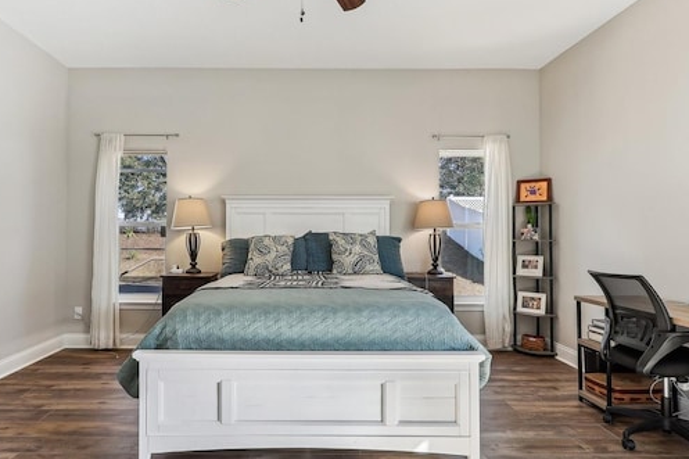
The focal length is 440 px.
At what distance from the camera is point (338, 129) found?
460 centimetres

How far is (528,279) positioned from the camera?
183 inches

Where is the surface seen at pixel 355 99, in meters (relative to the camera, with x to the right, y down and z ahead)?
(0.10, -1.34, 4.61)

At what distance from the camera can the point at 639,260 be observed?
3.31 metres

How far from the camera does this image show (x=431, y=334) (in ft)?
7.32

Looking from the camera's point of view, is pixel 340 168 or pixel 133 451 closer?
pixel 133 451

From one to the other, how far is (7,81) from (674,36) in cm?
491

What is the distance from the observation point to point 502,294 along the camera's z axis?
14.9 ft

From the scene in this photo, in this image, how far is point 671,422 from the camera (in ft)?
8.28

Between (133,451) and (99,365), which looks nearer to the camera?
(133,451)

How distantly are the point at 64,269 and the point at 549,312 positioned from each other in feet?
15.9

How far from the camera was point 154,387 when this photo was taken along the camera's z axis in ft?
6.65

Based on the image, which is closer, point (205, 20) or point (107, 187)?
point (205, 20)

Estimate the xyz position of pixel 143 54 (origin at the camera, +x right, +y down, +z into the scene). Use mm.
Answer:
(-1900, -1648, 4088)

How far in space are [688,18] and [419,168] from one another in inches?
90.2

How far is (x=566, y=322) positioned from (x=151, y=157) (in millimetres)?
4390

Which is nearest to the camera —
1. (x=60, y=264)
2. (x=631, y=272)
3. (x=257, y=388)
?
(x=257, y=388)

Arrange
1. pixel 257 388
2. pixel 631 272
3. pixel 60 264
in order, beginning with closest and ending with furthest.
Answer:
1. pixel 257 388
2. pixel 631 272
3. pixel 60 264

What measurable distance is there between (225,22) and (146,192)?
1.97 m

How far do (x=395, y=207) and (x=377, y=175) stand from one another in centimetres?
38

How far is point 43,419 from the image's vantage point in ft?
8.52

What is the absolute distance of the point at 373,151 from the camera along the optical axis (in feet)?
15.1

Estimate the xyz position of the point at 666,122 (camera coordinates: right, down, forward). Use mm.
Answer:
(2108, -702, 3106)
